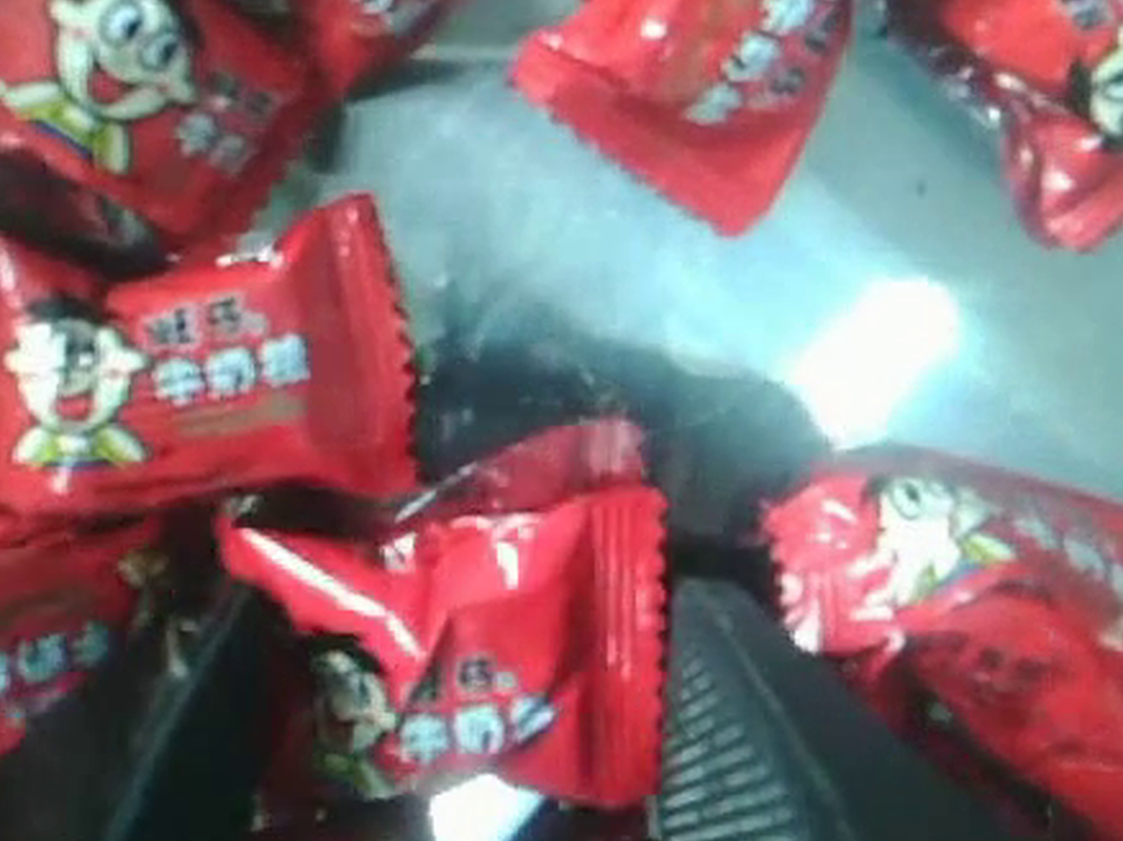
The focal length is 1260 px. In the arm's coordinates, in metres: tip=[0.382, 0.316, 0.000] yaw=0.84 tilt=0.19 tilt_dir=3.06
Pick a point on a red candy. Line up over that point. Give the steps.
Red candy: pixel (75, 398)
Going straight down, the gripper lands at: (468, 673)
Offset right in the image ≈ -0.033 m
Offset up in the image ≈ 0.027 m
Image right, in the arm's axes = (cos(yaw), sin(yaw)) = (cos(0.84), sin(0.84)) = (0.667, 0.745)
Image up, in the arm's axes = (-sin(yaw), cos(yaw)) = (-0.745, 0.667)
Move = offset right · image right + offset up · image up = -0.033 · (0.667, 0.745) + 0.027 · (-0.745, 0.667) = (-0.042, -0.007) m
Goal = tip + move = (0.382, 0.316) + (-0.042, -0.007) = (0.340, 0.309) m
Length of the move = √((-0.042)² + (-0.007)²) = 0.043 m
Lined up already (within 0.02 m)? 0.043 ≥ 0.02, so no
